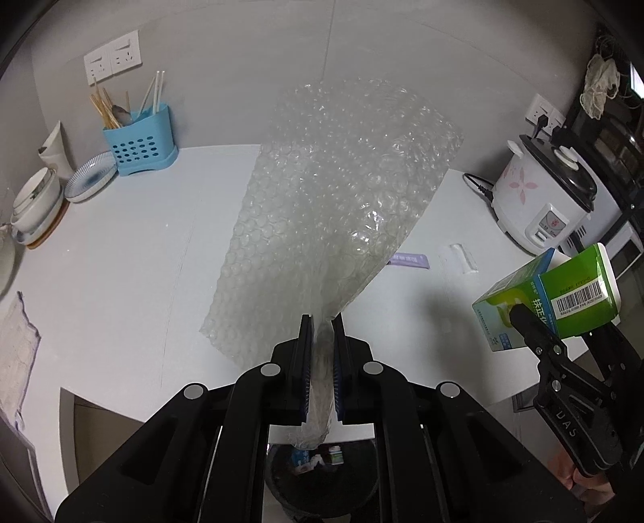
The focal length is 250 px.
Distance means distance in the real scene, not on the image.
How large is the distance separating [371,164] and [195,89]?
1.551 feet

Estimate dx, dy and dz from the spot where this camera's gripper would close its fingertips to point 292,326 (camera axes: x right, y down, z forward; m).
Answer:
(-0.015, 0.000, 0.006)

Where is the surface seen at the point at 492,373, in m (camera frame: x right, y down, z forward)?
(0.255, 0.161, 0.275)

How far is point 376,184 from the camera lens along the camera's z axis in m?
0.125

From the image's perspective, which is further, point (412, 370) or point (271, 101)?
point (271, 101)

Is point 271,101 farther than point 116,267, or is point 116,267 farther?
point 271,101

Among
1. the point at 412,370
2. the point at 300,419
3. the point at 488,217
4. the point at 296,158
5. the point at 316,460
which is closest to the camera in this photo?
the point at 300,419

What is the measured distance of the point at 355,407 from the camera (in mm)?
64

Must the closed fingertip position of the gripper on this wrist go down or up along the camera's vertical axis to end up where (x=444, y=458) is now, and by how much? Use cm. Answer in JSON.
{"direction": "down", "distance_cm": 1.6}

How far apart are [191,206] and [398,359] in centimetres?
39.8

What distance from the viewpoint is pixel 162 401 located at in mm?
213

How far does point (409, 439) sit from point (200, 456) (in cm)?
5.4

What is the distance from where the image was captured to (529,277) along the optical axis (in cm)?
12.4

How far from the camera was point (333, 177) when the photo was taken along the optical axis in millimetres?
139

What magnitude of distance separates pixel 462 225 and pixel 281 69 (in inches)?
18.47

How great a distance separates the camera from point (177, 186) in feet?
1.332

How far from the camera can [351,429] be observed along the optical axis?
0.230m

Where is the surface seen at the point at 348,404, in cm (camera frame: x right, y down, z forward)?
(0.9, 4.2, 6.5)

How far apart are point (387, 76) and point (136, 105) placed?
0.534 m

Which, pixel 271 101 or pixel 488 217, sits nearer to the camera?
pixel 271 101

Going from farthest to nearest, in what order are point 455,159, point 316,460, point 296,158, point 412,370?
1. point 316,460
2. point 455,159
3. point 412,370
4. point 296,158

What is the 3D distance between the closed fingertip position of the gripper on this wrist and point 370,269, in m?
0.042

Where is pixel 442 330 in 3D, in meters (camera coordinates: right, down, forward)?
(0.172, 0.093, 0.308)

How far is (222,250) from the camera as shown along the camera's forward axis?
1.113 feet

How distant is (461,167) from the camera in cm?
55.1

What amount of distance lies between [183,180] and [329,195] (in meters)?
0.412

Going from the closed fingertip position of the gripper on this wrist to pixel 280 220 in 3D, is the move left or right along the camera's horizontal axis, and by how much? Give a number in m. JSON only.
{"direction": "left", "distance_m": 0.024}
